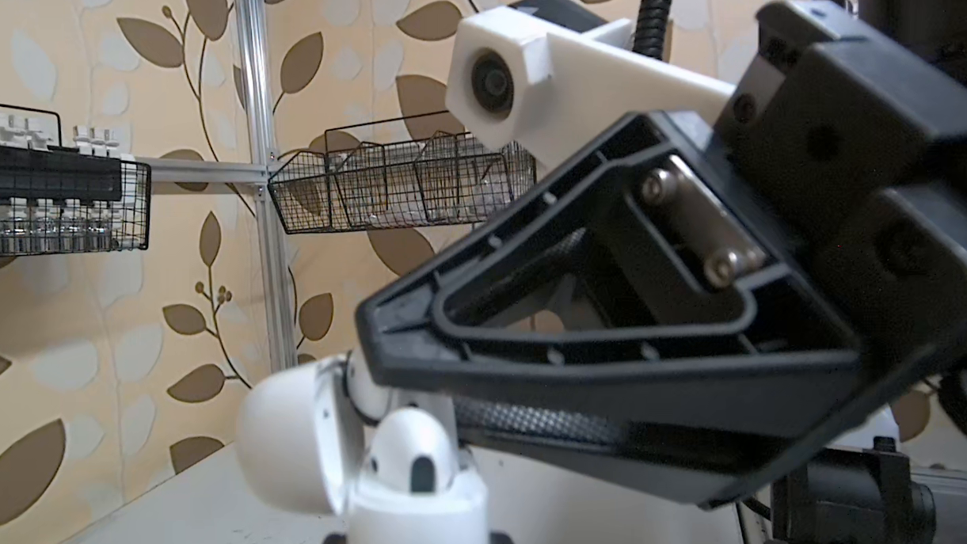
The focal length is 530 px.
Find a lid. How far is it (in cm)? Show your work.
Location: (301, 429)
Edge pixels: (239, 458), (361, 429)
Size in pixels = √((361 − 239)² + (458 − 429)²) = 125 px
True size ≈ 2.0 cm
Depth = focal length × true size ÷ size in pixels = 530 × 2.0 ÷ 125 = 8.5 cm
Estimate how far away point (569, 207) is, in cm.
11.1
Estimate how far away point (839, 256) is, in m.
0.087
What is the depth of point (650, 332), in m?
0.089
